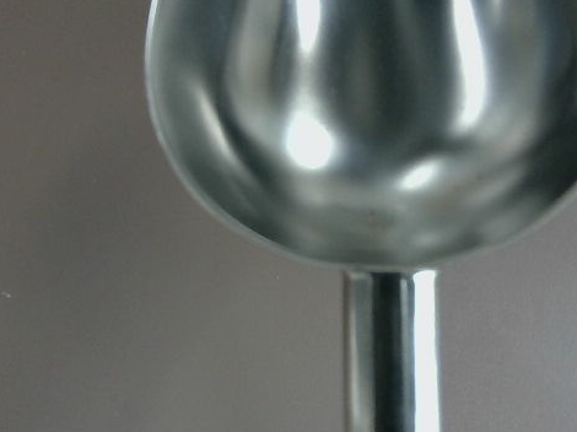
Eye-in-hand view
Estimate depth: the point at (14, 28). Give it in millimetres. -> 342
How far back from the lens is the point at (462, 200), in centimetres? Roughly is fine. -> 17
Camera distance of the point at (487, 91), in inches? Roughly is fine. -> 7
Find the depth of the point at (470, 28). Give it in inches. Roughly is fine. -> 7
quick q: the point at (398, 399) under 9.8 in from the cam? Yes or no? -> yes
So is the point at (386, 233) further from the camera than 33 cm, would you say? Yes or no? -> no
